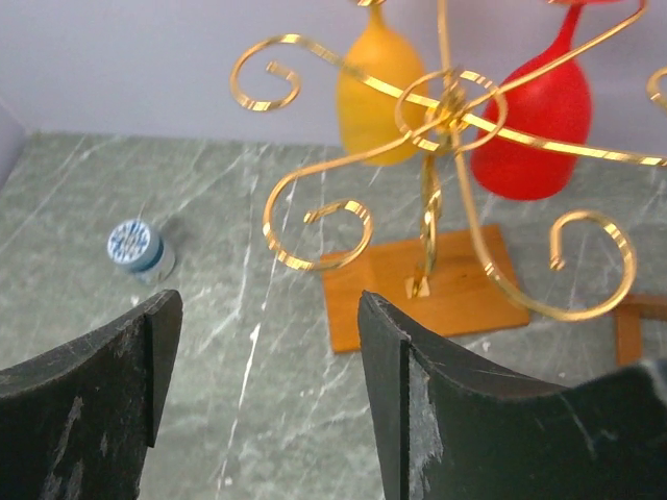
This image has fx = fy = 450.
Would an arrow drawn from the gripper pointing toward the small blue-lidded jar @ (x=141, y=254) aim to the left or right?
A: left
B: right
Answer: A
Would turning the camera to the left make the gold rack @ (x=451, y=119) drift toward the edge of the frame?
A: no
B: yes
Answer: B
